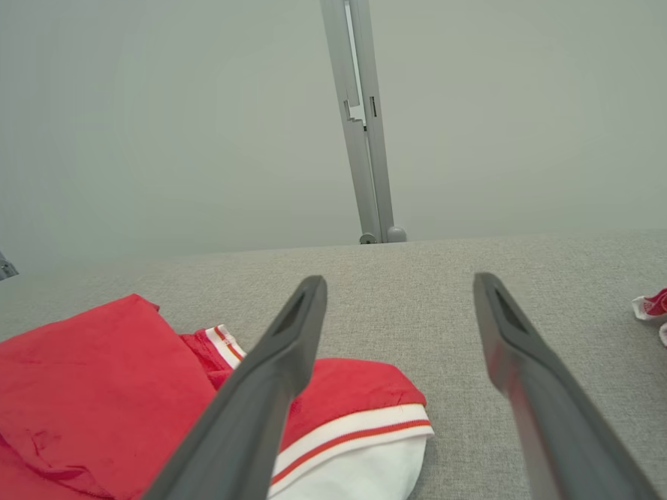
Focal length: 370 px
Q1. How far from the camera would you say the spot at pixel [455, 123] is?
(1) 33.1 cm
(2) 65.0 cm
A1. (2) 65.0 cm

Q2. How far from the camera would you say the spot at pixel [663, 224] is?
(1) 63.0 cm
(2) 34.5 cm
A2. (1) 63.0 cm

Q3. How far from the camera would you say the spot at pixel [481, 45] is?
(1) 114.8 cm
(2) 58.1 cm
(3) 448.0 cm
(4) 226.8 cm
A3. (2) 58.1 cm

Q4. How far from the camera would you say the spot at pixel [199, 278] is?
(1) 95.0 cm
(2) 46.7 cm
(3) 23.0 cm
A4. (2) 46.7 cm

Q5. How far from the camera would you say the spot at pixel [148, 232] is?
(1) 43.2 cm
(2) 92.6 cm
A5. (2) 92.6 cm

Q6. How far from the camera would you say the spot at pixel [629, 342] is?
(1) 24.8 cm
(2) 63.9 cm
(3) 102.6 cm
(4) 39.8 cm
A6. (1) 24.8 cm

